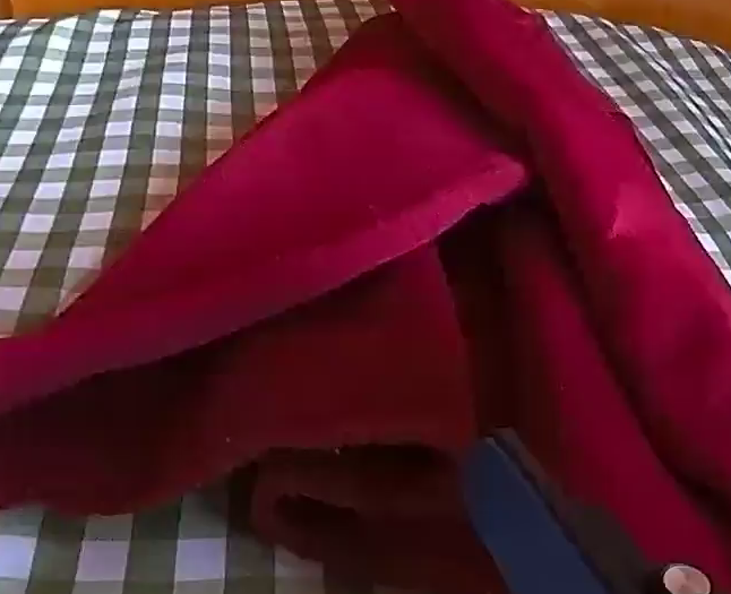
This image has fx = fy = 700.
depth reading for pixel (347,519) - 19.7cm
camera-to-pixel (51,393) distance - 19.6cm
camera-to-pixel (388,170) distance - 28.4cm
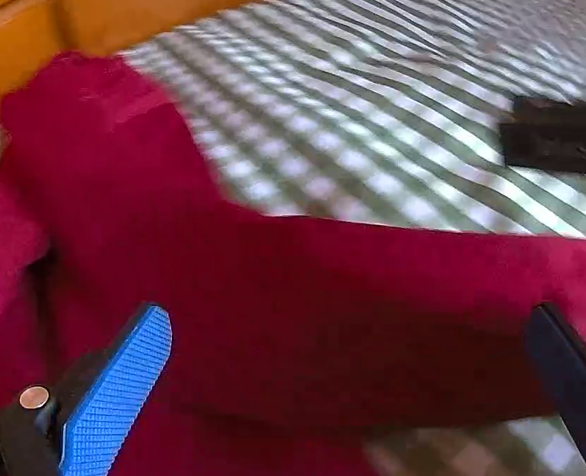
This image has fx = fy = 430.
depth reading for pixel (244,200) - 26.3cm
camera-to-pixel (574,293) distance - 17.7cm
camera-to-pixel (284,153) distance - 28.4cm
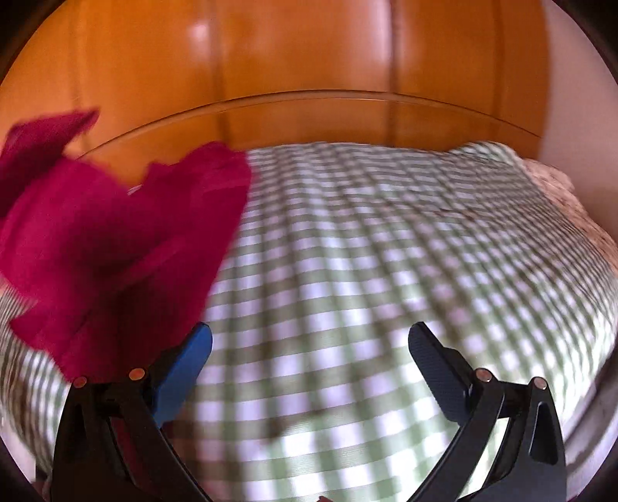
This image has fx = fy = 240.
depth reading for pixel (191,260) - 23.0cm
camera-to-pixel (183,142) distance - 44.8cm
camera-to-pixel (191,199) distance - 27.6cm
